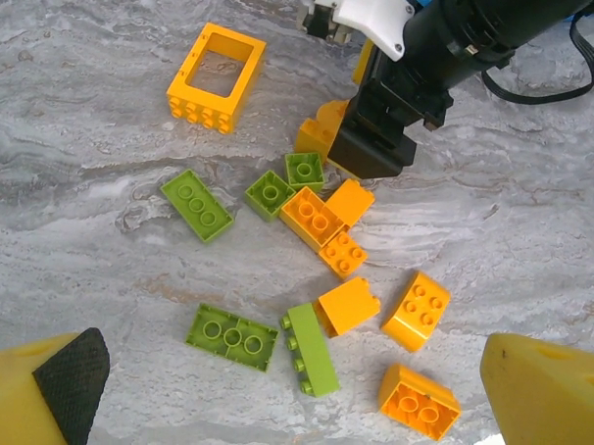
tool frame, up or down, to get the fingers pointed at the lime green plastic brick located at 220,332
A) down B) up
A
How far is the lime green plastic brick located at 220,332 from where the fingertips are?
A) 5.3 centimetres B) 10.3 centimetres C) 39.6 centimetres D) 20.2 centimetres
D
